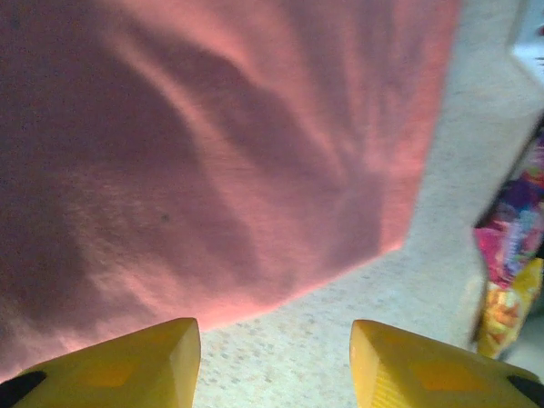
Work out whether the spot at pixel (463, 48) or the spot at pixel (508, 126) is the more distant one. The spot at pixel (508, 126).
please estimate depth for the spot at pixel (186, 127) Approximately 12.1 centimetres.
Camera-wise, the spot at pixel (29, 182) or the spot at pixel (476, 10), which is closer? The spot at pixel (29, 182).
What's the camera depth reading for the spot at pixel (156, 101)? Approximately 11.4 centimetres.
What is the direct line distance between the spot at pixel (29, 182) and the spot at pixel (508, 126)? Approximately 38.5 centimetres.
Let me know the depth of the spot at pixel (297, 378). Approximately 23.5 centimetres.
